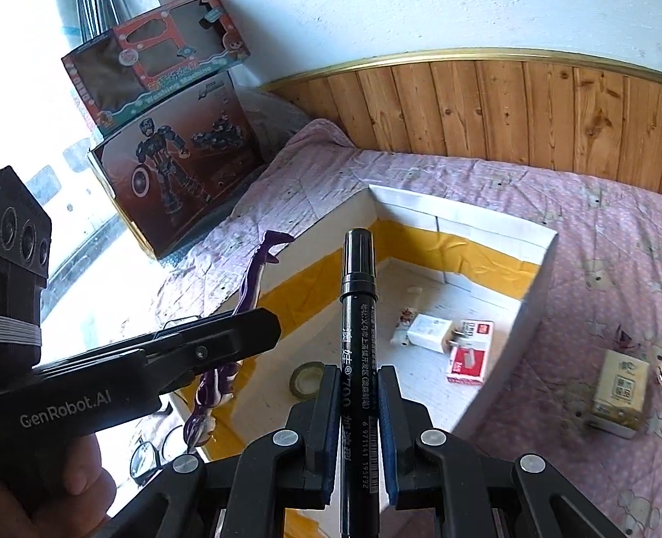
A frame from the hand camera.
The upright black marker pen at pixel (357, 381): more than 5 centimetres from the lens or not?

yep

Pixel (451, 100) — depth?

54.8 centimetres

Is pixel (530, 190) less than 21 centimetres from the camera?

nope

How far does the camera sit from pixel (325, 340)?

37.8 centimetres

